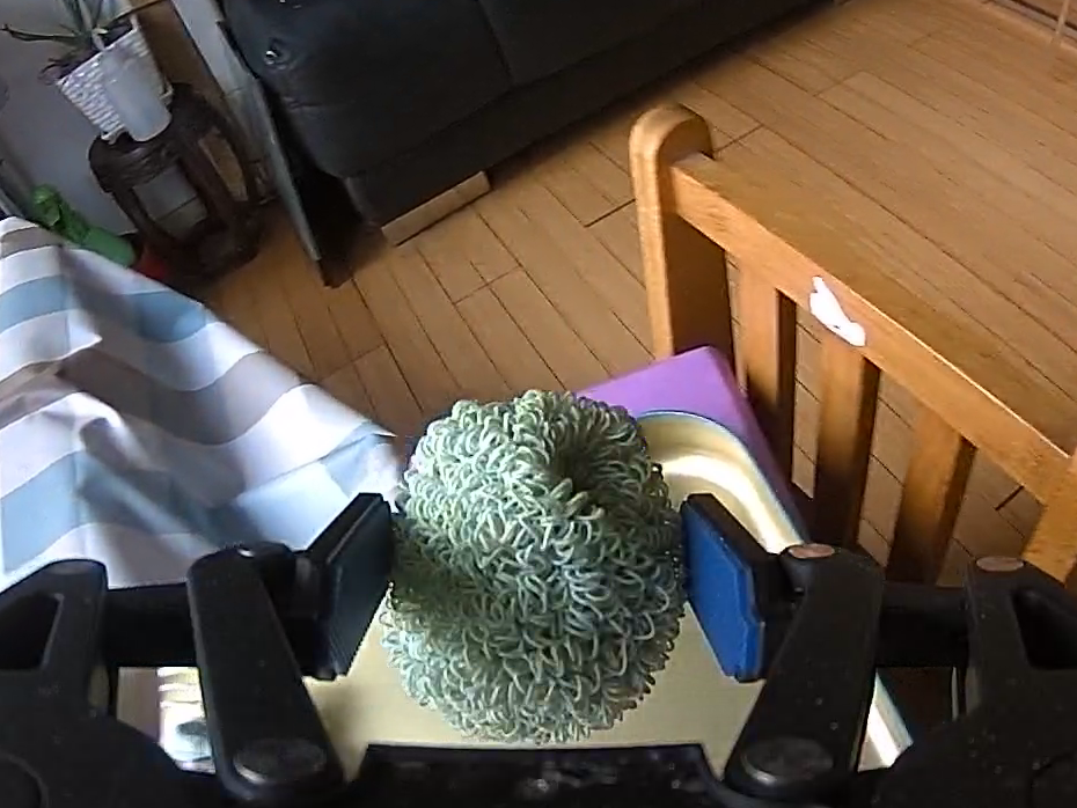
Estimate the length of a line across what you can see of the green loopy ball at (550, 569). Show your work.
True span ≈ 4.3 cm
Opposite edges: (398, 550), (684, 587)
Apparent span = sqrt((684 - 398)^2 + (587 - 550)^2) = 288 px
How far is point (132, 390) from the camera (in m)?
0.541
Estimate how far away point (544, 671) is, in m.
0.115
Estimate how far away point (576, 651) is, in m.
0.115
